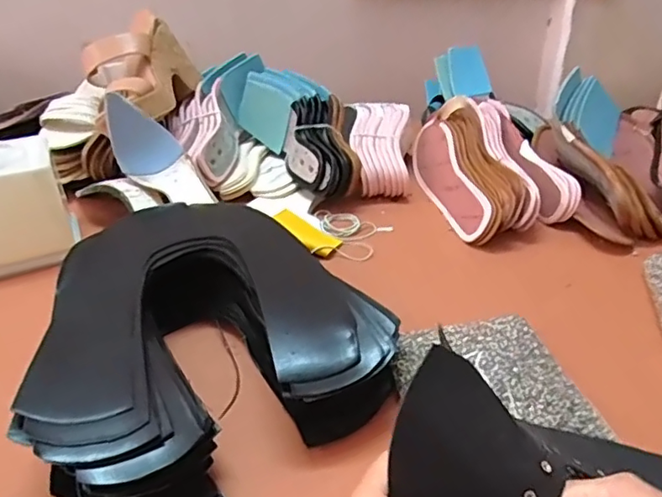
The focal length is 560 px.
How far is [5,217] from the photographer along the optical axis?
560 mm

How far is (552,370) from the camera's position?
1.449 ft

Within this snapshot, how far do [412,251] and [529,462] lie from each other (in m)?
0.344

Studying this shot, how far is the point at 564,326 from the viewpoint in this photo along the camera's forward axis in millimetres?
541

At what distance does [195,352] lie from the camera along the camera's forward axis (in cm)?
48.4

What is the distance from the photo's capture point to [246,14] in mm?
840

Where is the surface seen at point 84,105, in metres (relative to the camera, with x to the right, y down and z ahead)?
(-0.321, -0.187, 0.736)

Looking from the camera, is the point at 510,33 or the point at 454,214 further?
the point at 510,33

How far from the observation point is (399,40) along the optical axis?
0.917 metres

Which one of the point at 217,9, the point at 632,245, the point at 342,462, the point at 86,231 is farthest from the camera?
the point at 217,9

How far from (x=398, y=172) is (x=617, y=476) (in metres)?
0.462

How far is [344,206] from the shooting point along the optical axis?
0.707 meters

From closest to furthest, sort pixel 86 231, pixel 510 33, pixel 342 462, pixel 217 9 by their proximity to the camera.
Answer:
pixel 342 462 < pixel 86 231 < pixel 217 9 < pixel 510 33

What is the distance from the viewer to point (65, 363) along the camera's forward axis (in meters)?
0.381

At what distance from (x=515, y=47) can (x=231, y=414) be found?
796mm

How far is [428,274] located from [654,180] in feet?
0.959

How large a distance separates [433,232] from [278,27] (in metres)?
0.424

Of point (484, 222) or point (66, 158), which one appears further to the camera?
point (66, 158)

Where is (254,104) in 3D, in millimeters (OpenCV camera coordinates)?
(-107, -203, 796)

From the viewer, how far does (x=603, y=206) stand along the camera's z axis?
0.665m

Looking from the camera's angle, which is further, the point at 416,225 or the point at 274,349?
the point at 416,225

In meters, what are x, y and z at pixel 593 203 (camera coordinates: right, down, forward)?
(0.314, -0.054, 0.675)

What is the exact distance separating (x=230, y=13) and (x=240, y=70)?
11.7 centimetres
